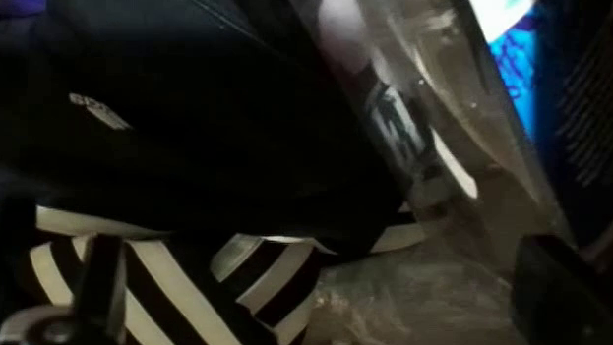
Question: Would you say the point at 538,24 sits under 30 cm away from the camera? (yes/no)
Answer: Yes.

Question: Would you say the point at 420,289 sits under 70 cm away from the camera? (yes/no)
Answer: Yes.

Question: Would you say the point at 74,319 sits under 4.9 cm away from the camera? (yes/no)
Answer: No.

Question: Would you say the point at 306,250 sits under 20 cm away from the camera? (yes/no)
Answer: No.

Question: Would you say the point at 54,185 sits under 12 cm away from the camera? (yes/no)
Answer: No.

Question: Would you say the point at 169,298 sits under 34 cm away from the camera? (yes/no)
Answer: Yes.

